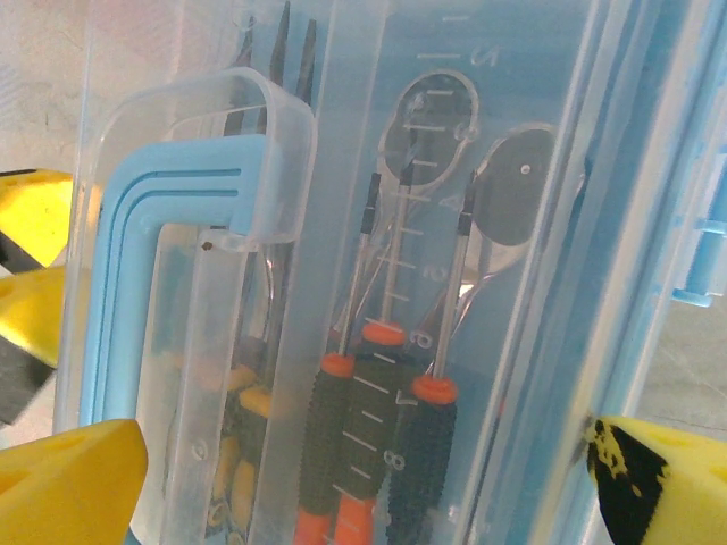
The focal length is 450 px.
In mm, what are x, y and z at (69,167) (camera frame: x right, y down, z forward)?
(-253, -94, 388)

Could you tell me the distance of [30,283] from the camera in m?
0.17

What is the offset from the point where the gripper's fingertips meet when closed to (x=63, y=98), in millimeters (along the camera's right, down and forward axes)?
(-262, -190, 297)

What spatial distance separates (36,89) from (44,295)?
1.179 ft

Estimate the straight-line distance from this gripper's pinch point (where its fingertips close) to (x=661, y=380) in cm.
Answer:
12.2

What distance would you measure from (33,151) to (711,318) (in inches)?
20.85

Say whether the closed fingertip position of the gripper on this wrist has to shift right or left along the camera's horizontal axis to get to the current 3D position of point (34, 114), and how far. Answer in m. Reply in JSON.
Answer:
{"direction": "left", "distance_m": 0.311}

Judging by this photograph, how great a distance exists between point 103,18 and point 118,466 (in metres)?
0.39

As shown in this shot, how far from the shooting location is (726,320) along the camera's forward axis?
0.14 metres

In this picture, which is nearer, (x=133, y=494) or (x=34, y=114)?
(x=133, y=494)

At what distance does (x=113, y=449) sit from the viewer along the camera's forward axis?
0.08 metres

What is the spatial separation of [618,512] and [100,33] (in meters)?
0.44

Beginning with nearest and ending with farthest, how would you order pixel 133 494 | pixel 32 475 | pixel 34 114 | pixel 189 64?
pixel 32 475
pixel 133 494
pixel 189 64
pixel 34 114

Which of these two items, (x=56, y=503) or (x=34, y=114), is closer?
(x=56, y=503)

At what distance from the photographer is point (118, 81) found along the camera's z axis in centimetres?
33.8

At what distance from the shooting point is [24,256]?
0.26 metres

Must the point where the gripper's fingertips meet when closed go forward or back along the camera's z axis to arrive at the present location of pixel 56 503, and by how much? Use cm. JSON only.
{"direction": "back", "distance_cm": 2.5}

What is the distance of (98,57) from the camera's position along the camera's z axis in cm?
35.5

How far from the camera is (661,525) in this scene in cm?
7.2

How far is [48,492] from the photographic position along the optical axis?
6.7 cm

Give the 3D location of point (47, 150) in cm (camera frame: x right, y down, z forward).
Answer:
(-28.9, -11.5, 41.0)

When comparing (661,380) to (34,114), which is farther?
(34,114)

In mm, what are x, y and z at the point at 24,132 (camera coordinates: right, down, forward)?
(-329, -140, 436)

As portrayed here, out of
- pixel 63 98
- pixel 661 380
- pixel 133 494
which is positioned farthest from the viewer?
pixel 63 98

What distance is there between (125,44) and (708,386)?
403mm

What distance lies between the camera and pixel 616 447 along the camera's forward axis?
83 millimetres
